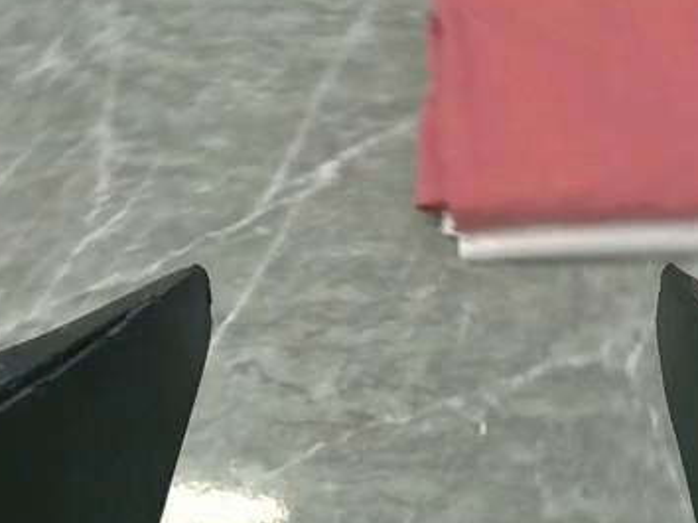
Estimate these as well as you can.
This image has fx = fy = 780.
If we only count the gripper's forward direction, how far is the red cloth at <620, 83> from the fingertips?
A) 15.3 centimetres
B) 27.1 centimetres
B
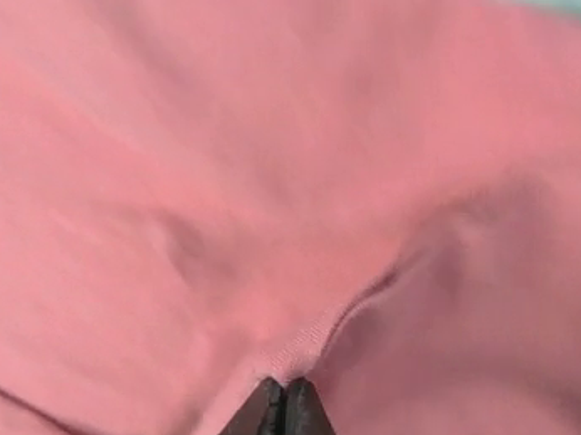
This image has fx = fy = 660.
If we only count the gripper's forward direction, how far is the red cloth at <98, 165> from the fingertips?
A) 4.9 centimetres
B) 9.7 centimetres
B
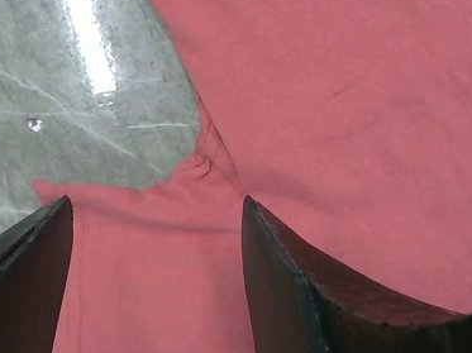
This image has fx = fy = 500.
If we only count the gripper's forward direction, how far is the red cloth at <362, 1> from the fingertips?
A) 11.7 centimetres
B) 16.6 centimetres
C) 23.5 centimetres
A
